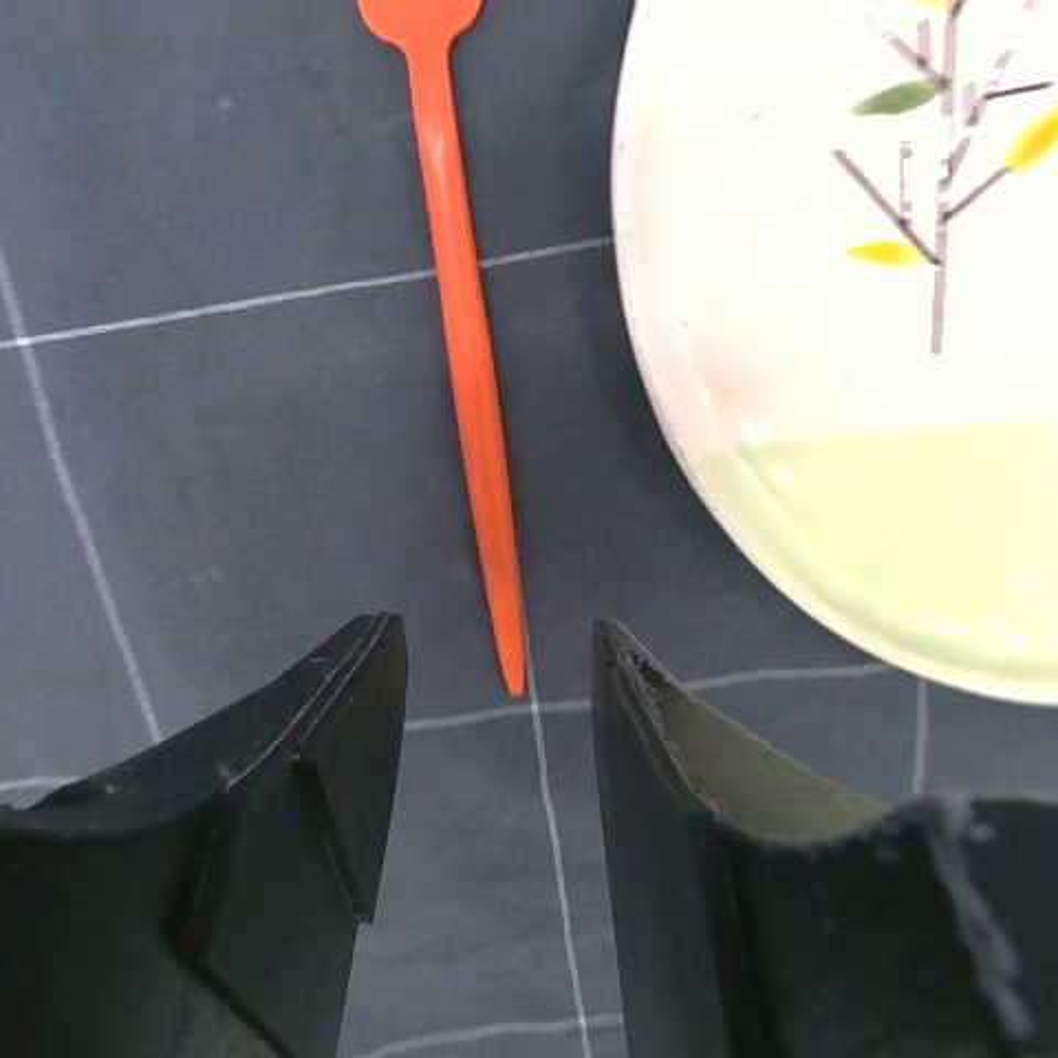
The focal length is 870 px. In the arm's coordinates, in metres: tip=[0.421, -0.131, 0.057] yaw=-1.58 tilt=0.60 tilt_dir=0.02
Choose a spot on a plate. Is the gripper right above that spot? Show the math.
Plate: at (931, 384)
Where the gripper would land: (505, 566)
Error right in the image ≈ 0.084 m
Error up in the image ≈ 0.040 m
Image right, in the arm's axes = (cos(yaw), sin(yaw)) = (cos(-1.58), sin(-1.58)) = (-0.009, -1.000)
Image up, in the arm's axes = (-sin(yaw), cos(yaw)) = (1.000, -0.009)
Move = error right × image right + error up × image up = 0.084 × (-0.009, -1.000) + 0.040 × (1.000, -0.009) = (0.039, -0.084) m
Goal = tip + move = (0.421, -0.131) + (0.039, -0.084) = (0.460, -0.215) m
Length of the move = √(0.039² + (-0.084)²) = 0.093 m
Lined up (within 0.02 m)? 0.093 ≥ 0.02, so no
